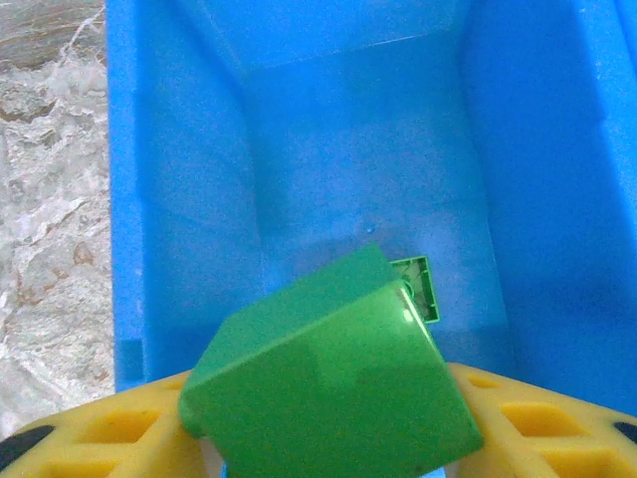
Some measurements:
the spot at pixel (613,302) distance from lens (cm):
10.7
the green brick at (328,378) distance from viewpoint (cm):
6.3
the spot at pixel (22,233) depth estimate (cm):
25.2
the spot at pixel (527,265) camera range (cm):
16.3
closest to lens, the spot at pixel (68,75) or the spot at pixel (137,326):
spot at pixel (137,326)
